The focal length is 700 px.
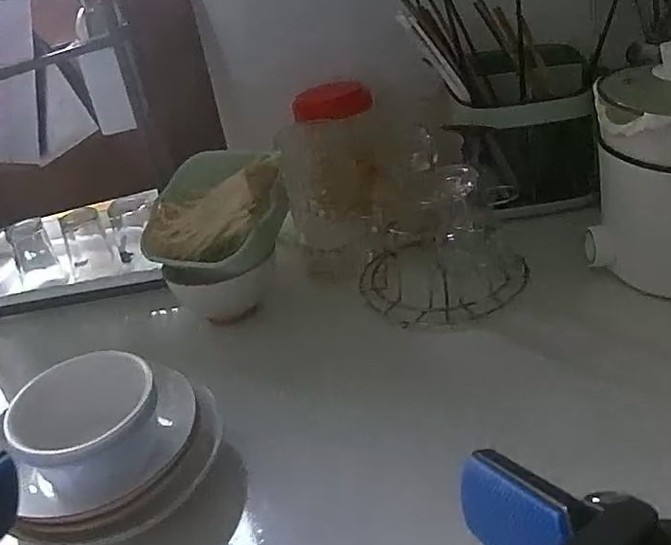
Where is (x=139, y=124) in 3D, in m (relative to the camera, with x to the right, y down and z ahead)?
(-0.198, -0.154, 0.670)

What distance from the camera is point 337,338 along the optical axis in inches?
25.25

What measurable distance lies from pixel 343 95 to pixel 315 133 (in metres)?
0.054

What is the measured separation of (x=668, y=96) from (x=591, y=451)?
30.0 cm

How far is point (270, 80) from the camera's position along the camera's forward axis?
2.617 ft

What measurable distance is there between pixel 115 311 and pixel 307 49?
378mm

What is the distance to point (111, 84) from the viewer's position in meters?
0.647

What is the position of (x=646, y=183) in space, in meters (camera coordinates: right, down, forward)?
(0.272, -0.077, 0.550)

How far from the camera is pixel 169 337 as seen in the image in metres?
0.684

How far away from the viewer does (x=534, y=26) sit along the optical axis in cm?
75.9

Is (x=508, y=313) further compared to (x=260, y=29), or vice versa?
(x=260, y=29)

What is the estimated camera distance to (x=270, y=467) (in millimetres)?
514

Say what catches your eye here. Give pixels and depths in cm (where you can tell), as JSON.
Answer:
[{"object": "bowl", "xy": [87, 429]}, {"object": "plates", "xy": [137, 504], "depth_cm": 44.5}]

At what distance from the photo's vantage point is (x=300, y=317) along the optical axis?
26.70 inches

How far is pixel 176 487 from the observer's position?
45.9 cm

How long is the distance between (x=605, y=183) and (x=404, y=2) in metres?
0.273

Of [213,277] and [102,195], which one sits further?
[102,195]
